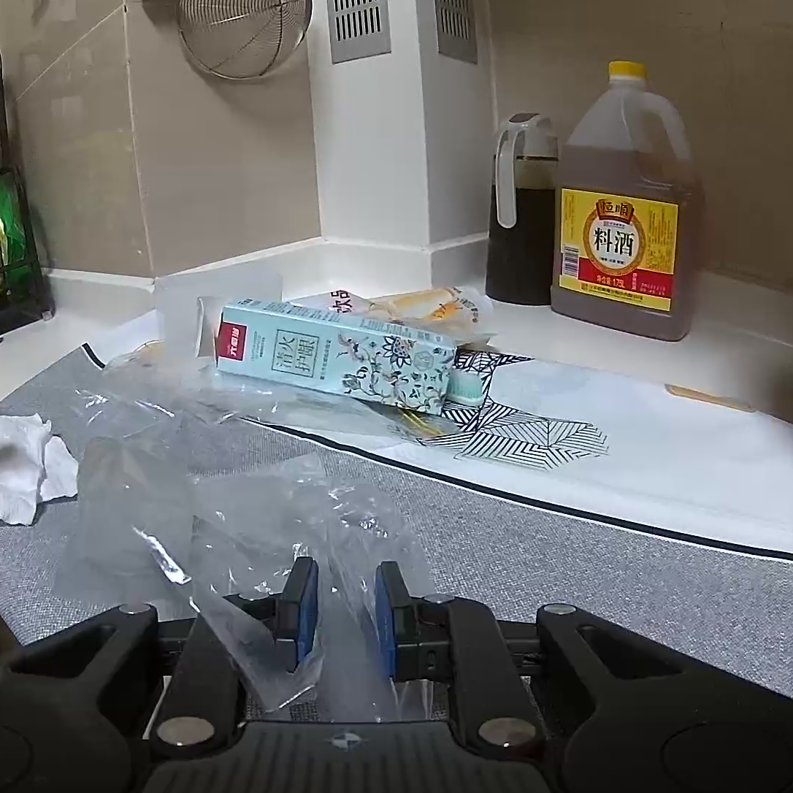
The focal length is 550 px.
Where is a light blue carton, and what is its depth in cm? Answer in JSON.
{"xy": [339, 358], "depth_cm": 30.0}
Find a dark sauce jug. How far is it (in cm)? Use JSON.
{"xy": [521, 213], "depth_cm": 48.3}
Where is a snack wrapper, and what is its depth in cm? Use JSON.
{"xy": [426, 303], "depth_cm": 38.4}
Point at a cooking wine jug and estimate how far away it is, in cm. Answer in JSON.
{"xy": [618, 213], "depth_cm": 40.7}
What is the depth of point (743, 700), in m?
0.052
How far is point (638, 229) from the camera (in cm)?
40.0
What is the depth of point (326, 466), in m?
0.262
